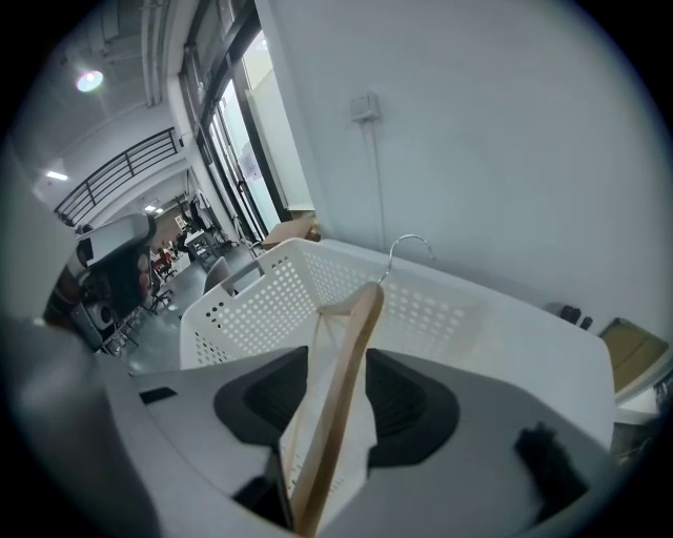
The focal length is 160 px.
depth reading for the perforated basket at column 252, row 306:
28.8 centimetres
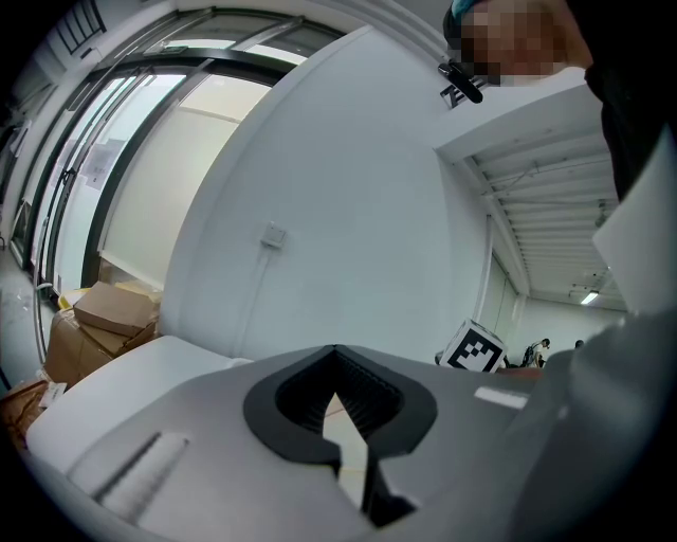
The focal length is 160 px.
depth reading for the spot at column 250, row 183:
57.4 centimetres
